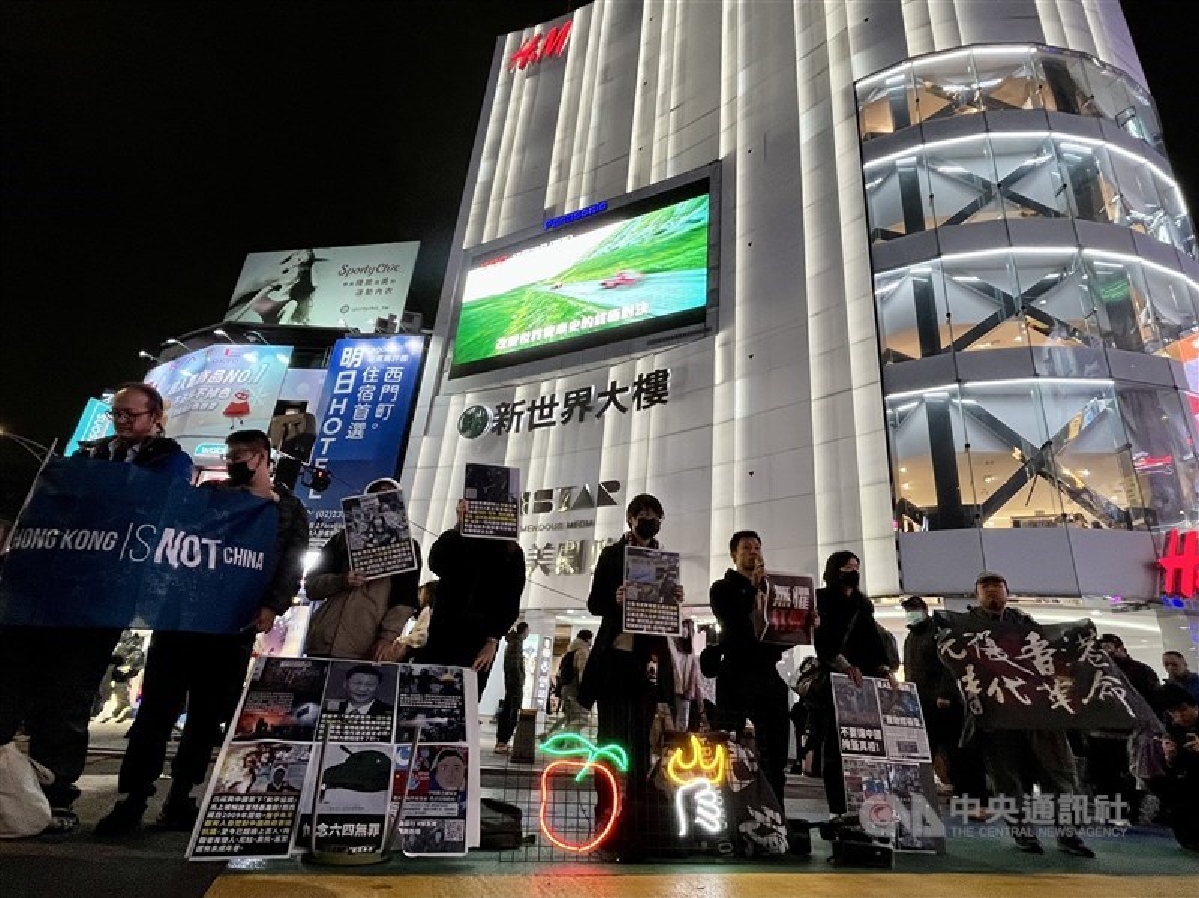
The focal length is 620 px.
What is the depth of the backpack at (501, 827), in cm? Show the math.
Opposite edges: (501, 800), (501, 851)
Real span ≈ 21.0 cm
Apparent span = 851 - 800 = 51 px
Distance from the camera = focal length * real span / apparent span = 620 * 21.0 / 51 = 255.3 cm
